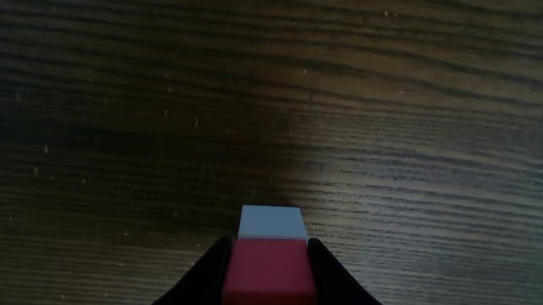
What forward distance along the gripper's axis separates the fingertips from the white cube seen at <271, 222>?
Around 1.4 centimetres to go.
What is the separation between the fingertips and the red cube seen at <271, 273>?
Around 2.0 centimetres to the red cube seen at <271, 273>.
